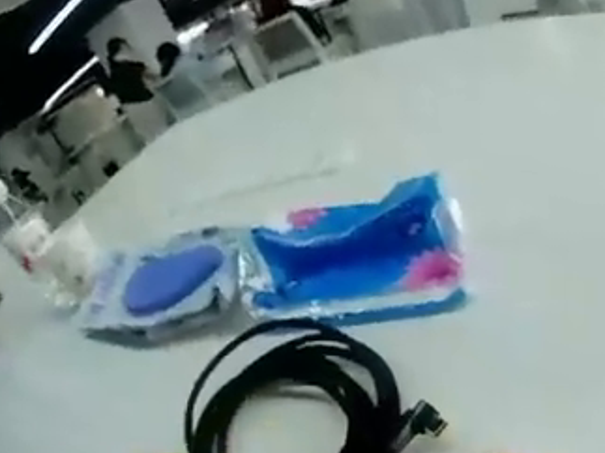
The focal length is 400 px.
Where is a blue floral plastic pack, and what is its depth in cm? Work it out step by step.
Pixel: (362, 263)
Endpoints: (240, 271), (459, 240)
Apparent size = sqrt((459 - 240)**2 + (271 - 240)**2) = 221 px
Real size ~ 13.8 cm
Distance = focal length * real size / apparent size = 400 * 13.8 / 221 = 25.0 cm
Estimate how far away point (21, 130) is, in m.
3.771
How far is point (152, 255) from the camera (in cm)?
37.0
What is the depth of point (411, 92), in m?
0.469
